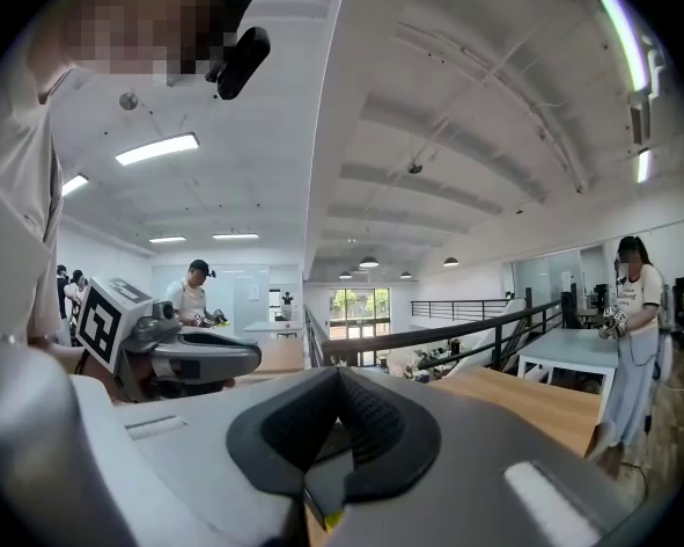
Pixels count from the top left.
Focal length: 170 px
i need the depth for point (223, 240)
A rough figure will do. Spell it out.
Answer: five hundred twelve centimetres
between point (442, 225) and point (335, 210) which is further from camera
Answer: point (442, 225)
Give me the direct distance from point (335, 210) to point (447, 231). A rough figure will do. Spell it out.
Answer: three hundred ninety-one centimetres
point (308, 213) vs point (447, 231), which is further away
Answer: point (447, 231)
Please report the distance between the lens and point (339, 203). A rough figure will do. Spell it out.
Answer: four hundred fifty-two centimetres
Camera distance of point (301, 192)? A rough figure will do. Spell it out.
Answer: three hundred ninety-five centimetres
